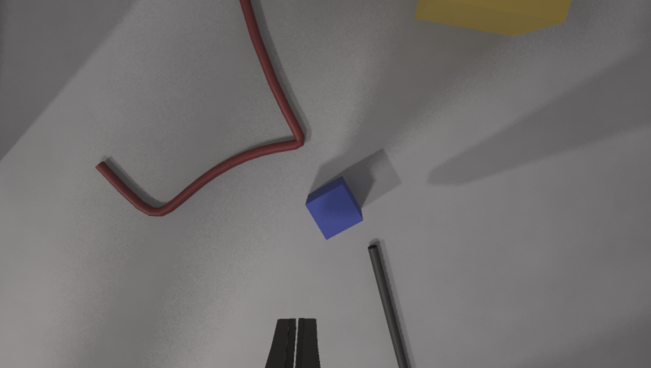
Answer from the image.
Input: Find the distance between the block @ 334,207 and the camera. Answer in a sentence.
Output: From the viewpoint of this photo, the block @ 334,207 is 20.6 cm away.
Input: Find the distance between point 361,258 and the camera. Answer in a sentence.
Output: From the viewpoint of this photo, point 361,258 is 23.3 cm away.
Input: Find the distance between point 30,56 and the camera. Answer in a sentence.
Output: From the viewpoint of this photo, point 30,56 is 21.5 cm away.
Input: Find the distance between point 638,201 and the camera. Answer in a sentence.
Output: From the viewpoint of this photo, point 638,201 is 22.1 cm away.
